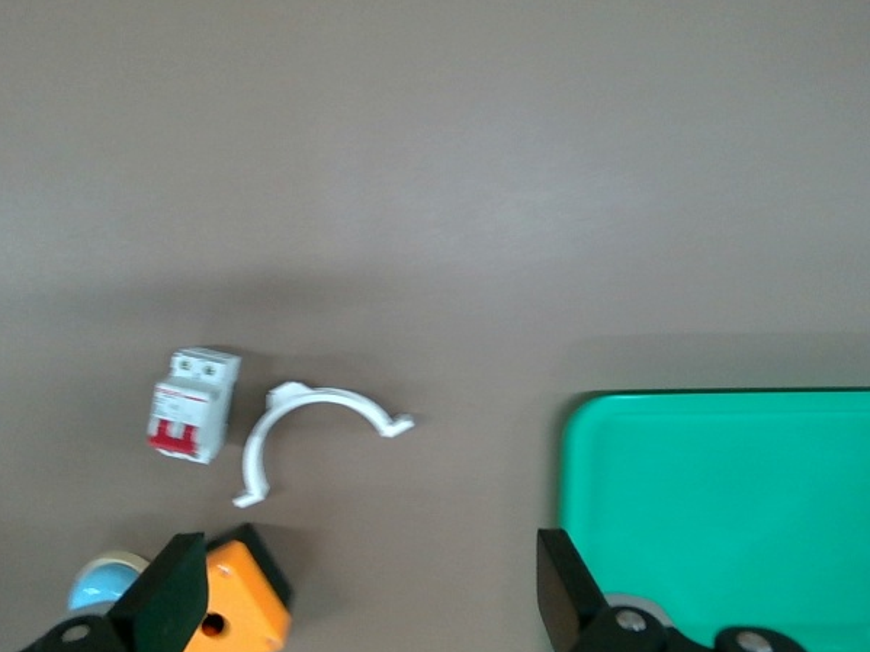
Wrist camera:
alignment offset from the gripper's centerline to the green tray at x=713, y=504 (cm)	26.8 to the right; 11.5 down
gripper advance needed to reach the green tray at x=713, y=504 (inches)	11.3
